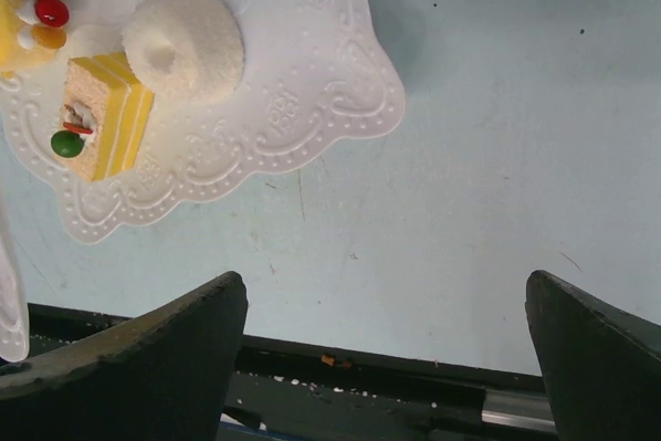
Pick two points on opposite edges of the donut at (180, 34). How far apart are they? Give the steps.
Actual size ≈ 5.5 cm
Opposite edges: (123, 43), (241, 43)
Apparent size = 241 − 123 = 118 px
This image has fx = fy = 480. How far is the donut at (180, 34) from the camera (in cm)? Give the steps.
Distance from the camera = focal length × actual size ÷ apparent size = 480 × 5.5 ÷ 118 = 22.4 cm
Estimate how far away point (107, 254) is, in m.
0.34
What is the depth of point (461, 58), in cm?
21.7
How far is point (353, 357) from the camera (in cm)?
33.4
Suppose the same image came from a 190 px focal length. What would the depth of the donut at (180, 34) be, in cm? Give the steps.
Distance from the camera = focal length × actual size ÷ apparent size = 190 × 5.5 ÷ 118 = 8.9 cm
